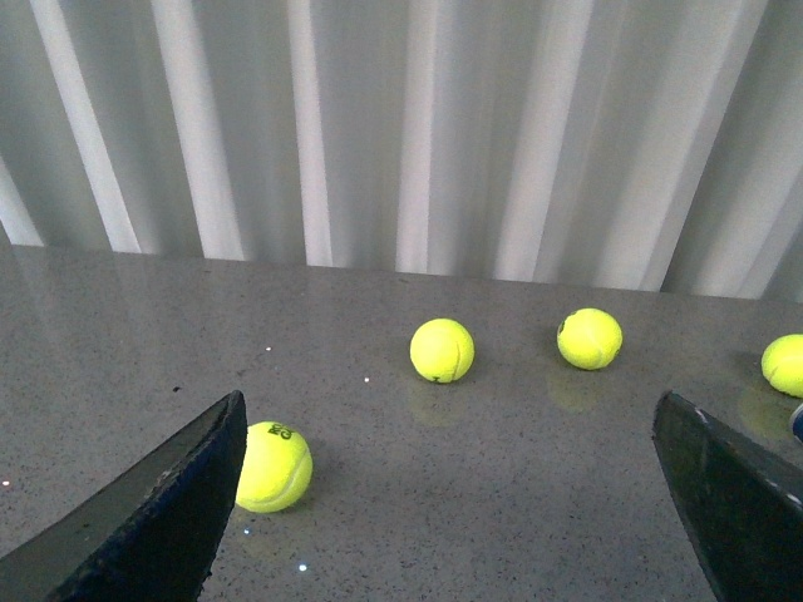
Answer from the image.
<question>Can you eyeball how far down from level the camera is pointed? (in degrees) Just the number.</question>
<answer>31</answer>
